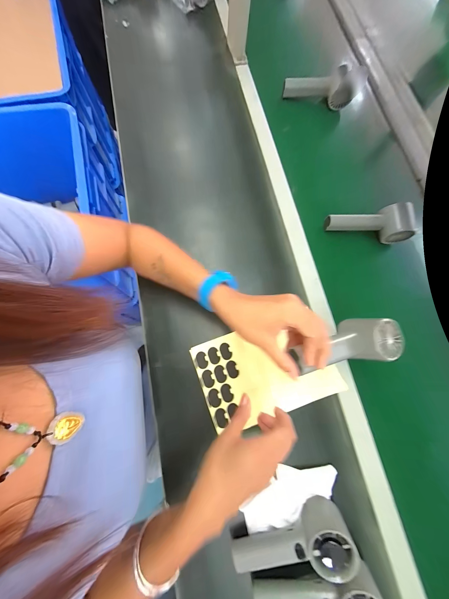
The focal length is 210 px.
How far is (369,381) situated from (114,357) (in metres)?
0.779

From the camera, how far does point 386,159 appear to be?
35.00 inches

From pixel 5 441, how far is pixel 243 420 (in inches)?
8.63

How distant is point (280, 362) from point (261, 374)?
0.138m

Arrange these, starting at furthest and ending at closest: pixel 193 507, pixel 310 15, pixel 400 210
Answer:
pixel 310 15 > pixel 400 210 > pixel 193 507

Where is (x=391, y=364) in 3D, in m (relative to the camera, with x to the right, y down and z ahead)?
(0.543, 0.210, 0.686)

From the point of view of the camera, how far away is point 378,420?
0.619 m

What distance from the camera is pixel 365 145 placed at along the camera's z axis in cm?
112.4

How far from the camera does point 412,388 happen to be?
628 millimetres

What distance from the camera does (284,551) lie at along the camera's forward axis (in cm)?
28.5

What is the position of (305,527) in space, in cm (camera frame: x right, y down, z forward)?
(11.0, 30.9, 28.6)

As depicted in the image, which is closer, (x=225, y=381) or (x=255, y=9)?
(x=225, y=381)

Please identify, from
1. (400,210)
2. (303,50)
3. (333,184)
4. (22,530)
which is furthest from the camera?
(303,50)

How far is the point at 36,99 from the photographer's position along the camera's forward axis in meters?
0.552

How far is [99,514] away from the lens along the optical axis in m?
0.169

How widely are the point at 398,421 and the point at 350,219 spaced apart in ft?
1.937

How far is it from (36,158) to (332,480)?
1.048 metres

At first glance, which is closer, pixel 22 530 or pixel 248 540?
pixel 22 530

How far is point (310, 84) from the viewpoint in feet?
1.616

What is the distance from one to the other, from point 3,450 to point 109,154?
108.5 cm

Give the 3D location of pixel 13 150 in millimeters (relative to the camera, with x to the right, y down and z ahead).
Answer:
(-605, -426, 606)

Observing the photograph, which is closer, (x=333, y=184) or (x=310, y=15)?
(x=333, y=184)

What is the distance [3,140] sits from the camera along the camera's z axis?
1.922ft
